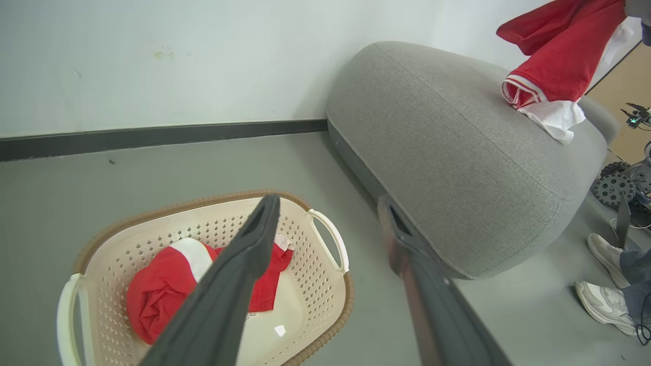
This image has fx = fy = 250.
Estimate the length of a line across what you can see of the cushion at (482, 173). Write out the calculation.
Real size ≈ 54.3 cm
Endpoints: (326, 115), (577, 209)
Apparent size = sqrt((577 - 326)^2 + (209 - 115)^2) = 268 px
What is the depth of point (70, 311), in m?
0.20
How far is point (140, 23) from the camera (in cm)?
36.5
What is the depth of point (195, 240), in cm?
36.0
